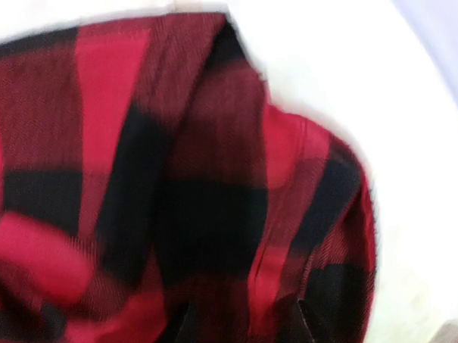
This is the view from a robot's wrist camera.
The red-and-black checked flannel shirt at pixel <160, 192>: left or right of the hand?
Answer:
left
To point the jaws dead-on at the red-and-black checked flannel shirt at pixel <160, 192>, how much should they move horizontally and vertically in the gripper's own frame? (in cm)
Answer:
left 3.1 cm, then up 4.4 cm
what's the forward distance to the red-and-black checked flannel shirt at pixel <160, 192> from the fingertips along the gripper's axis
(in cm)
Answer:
about 2.0 cm
